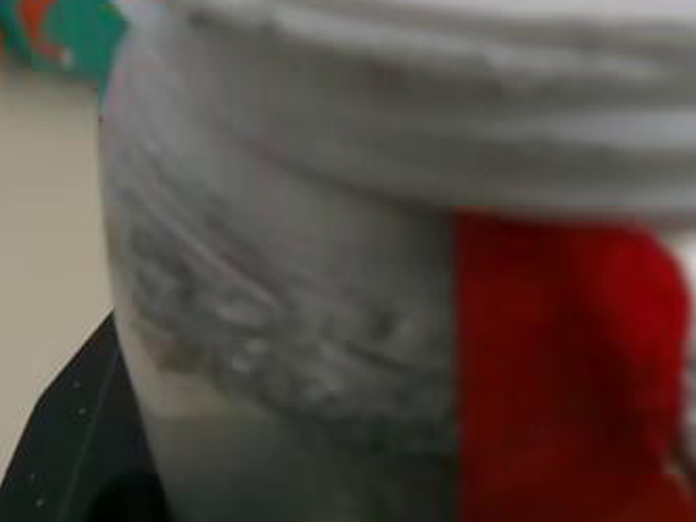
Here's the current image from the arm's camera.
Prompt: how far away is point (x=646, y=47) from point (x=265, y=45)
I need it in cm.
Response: 2.5 centimeters

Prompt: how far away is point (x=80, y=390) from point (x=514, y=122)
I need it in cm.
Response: 4.2 centimeters

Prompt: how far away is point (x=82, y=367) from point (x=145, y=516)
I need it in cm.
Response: 1.4 centimeters

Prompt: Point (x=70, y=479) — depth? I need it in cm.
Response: 6.3 centimeters

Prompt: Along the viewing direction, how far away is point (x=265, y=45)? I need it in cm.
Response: 5.4 centimeters

